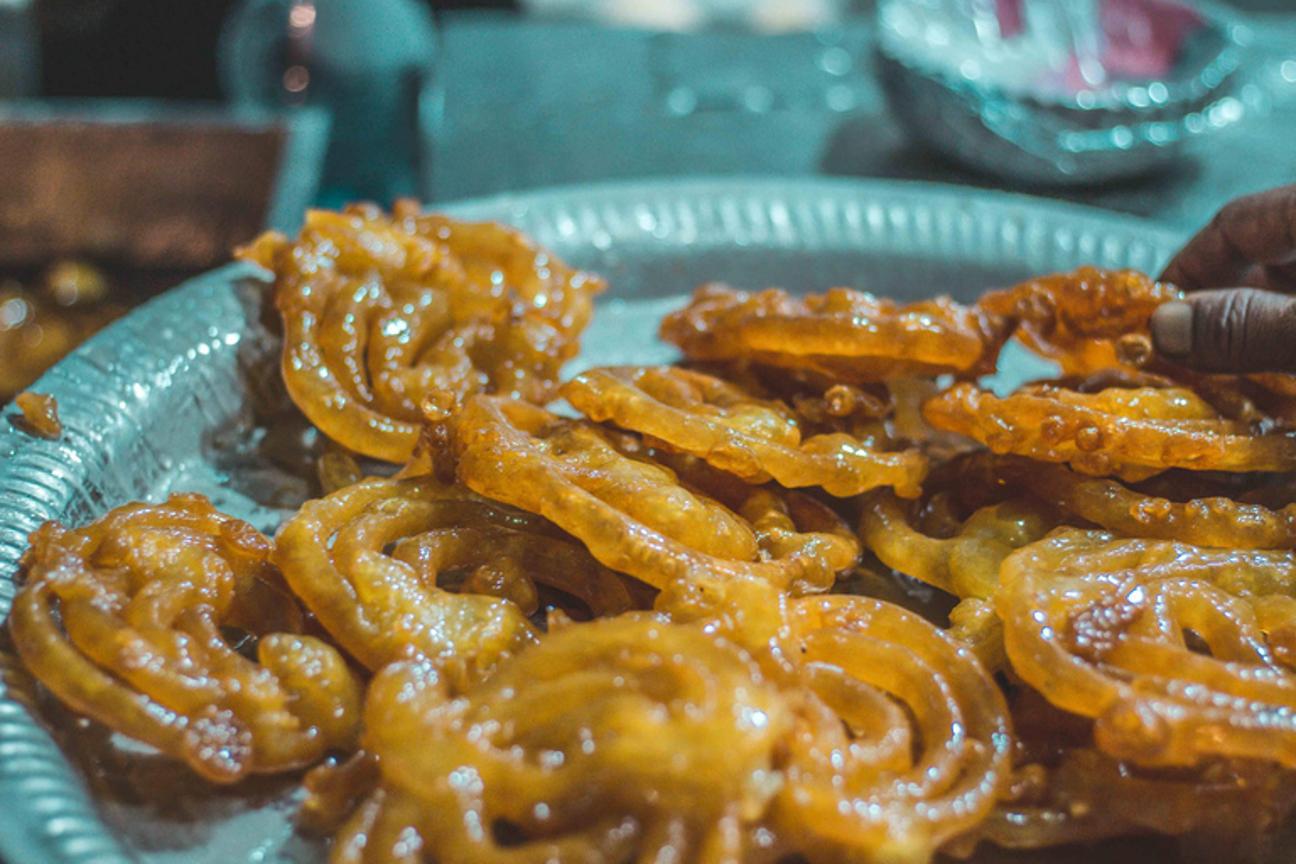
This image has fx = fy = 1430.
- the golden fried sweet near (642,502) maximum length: 3.5 in
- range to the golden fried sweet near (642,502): 12.0 in
